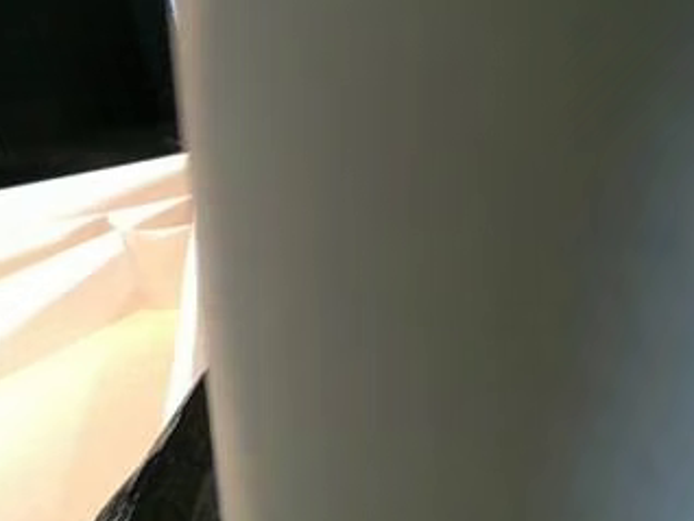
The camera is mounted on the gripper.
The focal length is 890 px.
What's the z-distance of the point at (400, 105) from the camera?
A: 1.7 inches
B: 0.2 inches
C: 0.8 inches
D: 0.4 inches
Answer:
A: 1.7 inches
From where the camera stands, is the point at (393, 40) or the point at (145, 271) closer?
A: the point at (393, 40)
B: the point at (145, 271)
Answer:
A: the point at (393, 40)
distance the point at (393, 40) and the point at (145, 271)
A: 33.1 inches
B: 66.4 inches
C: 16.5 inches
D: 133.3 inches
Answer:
C: 16.5 inches
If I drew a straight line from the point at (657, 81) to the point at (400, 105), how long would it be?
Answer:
0.5 inches.
